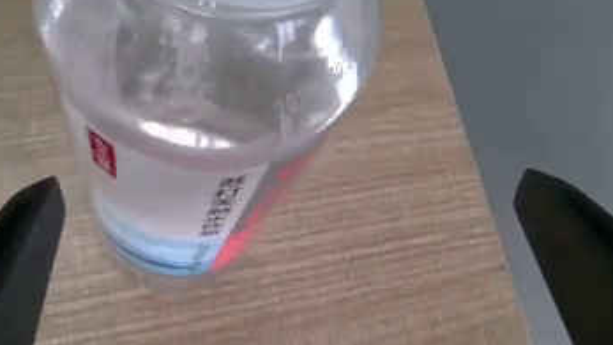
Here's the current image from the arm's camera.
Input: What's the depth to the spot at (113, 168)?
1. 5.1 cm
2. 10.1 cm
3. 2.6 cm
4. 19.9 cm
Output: 2
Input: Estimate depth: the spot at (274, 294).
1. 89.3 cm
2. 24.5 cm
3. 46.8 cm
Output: 2
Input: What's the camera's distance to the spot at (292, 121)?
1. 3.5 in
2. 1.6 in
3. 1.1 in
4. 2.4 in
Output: 1
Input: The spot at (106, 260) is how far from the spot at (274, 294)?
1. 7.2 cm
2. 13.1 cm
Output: 1
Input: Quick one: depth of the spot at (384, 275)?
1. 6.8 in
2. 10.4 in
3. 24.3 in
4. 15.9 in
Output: 2
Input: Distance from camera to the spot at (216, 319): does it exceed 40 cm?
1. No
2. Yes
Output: 1
